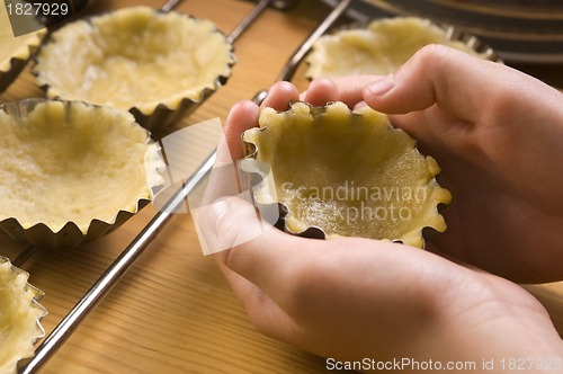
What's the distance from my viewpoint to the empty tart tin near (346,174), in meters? 0.421
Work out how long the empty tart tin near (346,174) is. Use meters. 0.078
